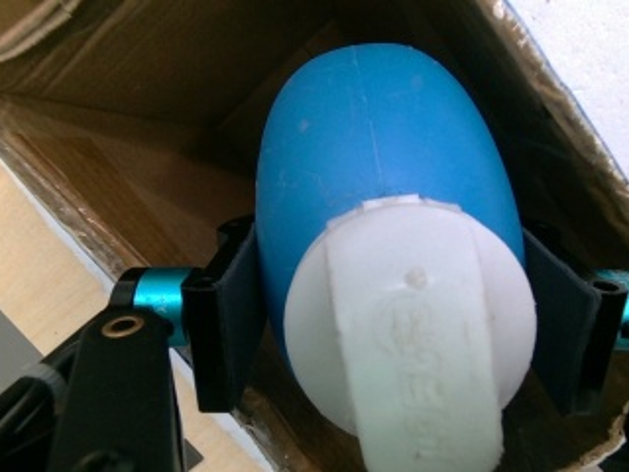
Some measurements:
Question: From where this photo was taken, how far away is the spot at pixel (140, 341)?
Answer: Approx. 68 millimeters

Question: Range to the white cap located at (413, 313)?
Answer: Approx. 55 millimeters

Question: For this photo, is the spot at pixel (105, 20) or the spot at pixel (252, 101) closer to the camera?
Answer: The spot at pixel (105, 20)

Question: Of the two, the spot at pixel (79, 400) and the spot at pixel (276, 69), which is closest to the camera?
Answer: The spot at pixel (79, 400)

